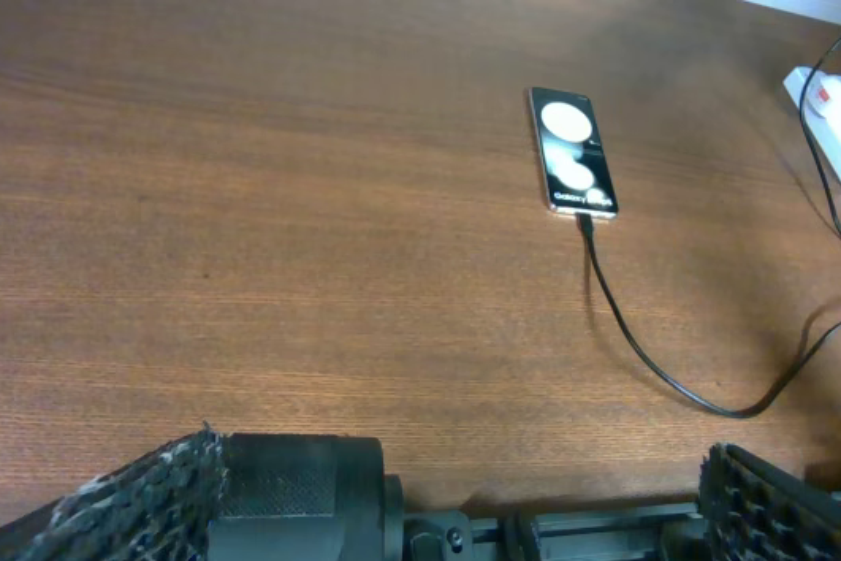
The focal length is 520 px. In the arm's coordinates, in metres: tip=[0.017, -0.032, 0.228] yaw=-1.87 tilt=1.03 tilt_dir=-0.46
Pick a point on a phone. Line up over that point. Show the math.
Phone: at (577, 176)
Spot straight below the gripper: (360, 559)
Error right in the image ≈ 0.166 m
Error up in the image ≈ 0.333 m
Image right, in the arm's axes = (cos(yaw), sin(yaw)) = (cos(-1.87), sin(-1.87)) = (-0.295, -0.956)
Image up, in the arm's axes = (-sin(yaw), cos(yaw)) = (0.956, -0.295)
Move = error right * image right + error up * image up = 0.166 * (-0.295, -0.956) + 0.333 * (0.956, -0.295) = (0.269, -0.257) m
New position = tip + move = (0.017, -0.032) + (0.269, -0.257) = (0.286, -0.289) m
Distance to move = sqrt(0.269^2 + (-0.257)^2) = 0.372 m
Lined up already (within 0.02 m)? 0.372 >= 0.02, so no
